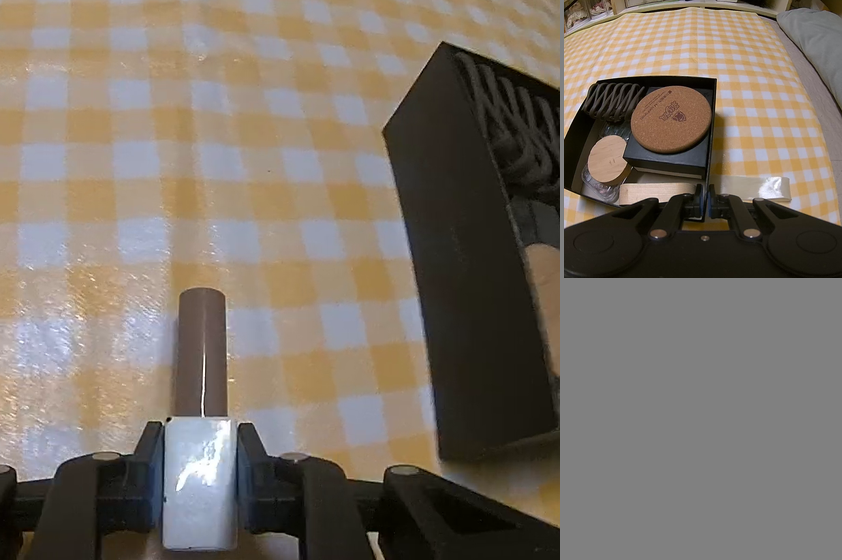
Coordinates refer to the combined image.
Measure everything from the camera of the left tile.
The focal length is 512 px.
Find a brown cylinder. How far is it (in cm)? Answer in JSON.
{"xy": [202, 355], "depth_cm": 15.1}
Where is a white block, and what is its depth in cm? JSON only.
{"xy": [200, 490], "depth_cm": 13.0}
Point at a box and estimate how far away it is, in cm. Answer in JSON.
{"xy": [462, 255], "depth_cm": 18.5}
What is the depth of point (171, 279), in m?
0.189
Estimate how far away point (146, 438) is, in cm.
13.2
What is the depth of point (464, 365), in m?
0.180
